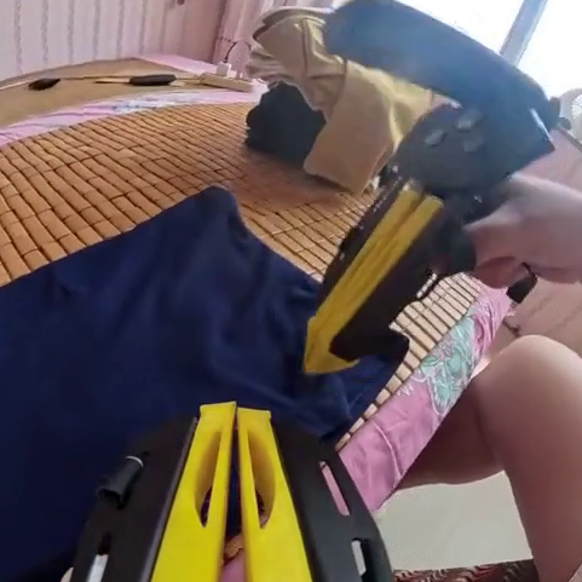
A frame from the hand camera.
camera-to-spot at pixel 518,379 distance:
395 mm
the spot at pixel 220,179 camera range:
563 mm
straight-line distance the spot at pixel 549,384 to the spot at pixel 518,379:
49 mm
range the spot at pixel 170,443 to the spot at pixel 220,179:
535 mm
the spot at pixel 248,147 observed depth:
705 mm
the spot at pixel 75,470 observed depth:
190 mm
